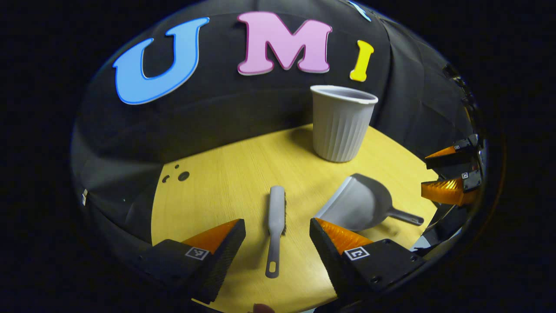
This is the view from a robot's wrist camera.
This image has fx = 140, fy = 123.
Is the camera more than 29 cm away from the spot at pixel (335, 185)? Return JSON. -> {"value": true}
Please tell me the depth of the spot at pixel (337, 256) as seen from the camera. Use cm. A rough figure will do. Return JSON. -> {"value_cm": 6}
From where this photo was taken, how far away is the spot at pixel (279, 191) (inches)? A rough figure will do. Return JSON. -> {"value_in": 13}
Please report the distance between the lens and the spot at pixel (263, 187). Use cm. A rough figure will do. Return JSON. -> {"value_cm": 41}
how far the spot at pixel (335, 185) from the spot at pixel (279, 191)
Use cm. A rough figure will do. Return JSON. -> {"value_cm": 19}
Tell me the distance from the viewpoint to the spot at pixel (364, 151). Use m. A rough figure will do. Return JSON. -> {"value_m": 0.52}
